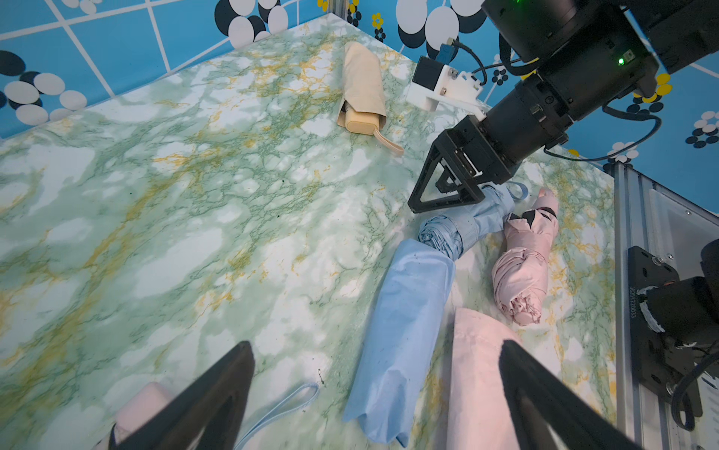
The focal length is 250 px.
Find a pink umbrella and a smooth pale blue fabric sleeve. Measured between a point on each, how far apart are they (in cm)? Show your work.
Pink umbrella: pixel (520, 275), depth: about 26.7 cm
Smooth pale blue fabric sleeve: pixel (400, 338), depth: about 22.0 cm
Difference in the image plane: about 13.8 cm
Depth difference = 26.7 - 22.0 = 4.7 cm
Distance = sqrt(difference in the image plane^2 + depth difference^2) = sqrt(13.8^2 + 4.7^2) = 14.6 cm
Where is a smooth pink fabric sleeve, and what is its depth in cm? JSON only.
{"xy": [480, 427], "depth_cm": 20.5}
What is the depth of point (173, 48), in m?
0.410
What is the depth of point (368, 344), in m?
0.225
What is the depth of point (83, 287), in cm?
22.5
